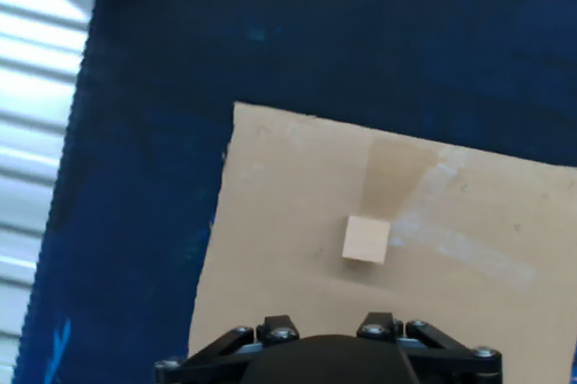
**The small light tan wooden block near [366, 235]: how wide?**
About 1.2 in

